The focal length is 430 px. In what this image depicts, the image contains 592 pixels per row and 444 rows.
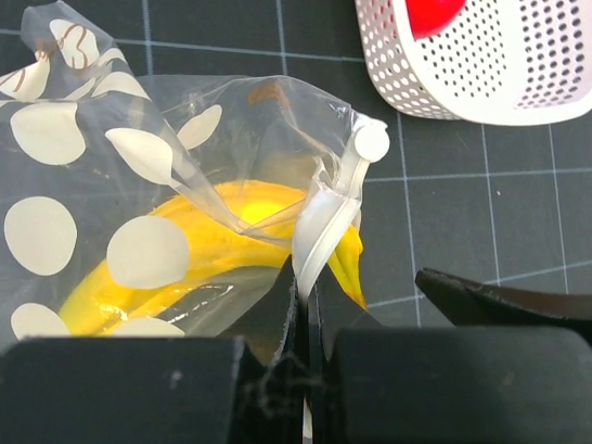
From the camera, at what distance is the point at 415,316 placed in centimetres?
38.1

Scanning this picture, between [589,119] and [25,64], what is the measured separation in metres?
0.57

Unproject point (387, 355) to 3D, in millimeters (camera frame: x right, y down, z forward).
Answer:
(7, 11, 33)

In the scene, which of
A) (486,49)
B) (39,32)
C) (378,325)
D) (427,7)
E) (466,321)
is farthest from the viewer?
(486,49)

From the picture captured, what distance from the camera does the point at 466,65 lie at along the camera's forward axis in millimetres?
413

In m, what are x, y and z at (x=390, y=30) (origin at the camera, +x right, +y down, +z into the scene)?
(0.069, -0.139, 0.303)

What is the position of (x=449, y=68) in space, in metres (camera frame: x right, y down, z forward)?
(0.150, -0.149, 0.405)

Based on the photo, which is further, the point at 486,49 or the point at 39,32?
the point at 486,49

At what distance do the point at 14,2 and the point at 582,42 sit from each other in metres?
0.47

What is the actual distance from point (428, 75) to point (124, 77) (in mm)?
206

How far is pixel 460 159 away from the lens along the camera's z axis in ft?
1.35

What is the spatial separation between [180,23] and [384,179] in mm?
206

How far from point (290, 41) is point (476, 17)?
0.21 meters

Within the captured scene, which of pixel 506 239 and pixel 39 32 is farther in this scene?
pixel 506 239

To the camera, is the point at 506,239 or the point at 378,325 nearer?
the point at 378,325

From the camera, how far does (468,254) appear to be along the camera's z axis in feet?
1.34

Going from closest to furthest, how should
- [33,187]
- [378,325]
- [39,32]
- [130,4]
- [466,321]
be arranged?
[378,325] < [466,321] < [33,187] < [39,32] < [130,4]

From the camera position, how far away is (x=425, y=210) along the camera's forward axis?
39.1 cm

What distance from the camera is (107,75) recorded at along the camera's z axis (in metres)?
0.28

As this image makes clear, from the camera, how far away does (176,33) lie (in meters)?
0.32

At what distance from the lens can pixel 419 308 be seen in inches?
15.07

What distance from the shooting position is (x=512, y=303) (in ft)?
0.57

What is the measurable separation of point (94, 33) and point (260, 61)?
11.8 centimetres
